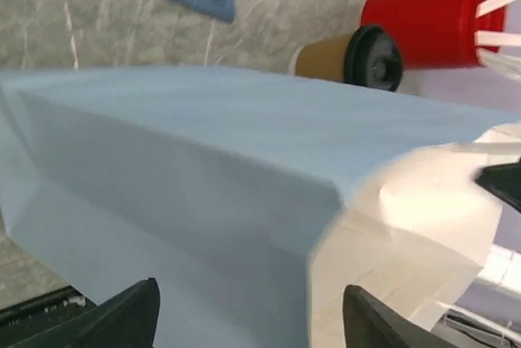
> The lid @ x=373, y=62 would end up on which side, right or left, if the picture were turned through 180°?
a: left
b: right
a: left
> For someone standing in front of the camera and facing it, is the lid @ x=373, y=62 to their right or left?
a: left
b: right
a: left
